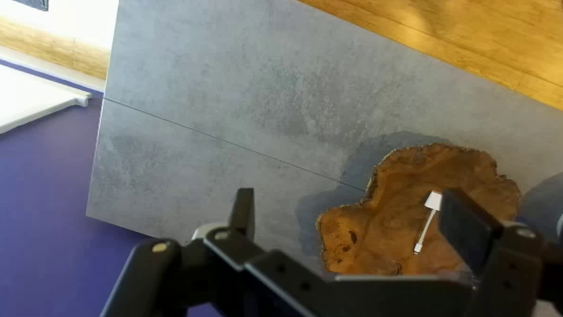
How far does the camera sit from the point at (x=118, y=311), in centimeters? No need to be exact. I'd estimate 8 centimeters.
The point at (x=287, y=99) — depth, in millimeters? The camera is 501 millimeters from the point at (x=287, y=99).
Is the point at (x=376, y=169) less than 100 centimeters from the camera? yes
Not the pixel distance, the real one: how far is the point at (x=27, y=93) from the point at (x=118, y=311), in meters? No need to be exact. That's roughly 1.13 meters.
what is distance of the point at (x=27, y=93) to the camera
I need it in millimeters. 965 millimeters, roughly.
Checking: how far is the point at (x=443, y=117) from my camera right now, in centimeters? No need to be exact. Roughly 50 centimeters.
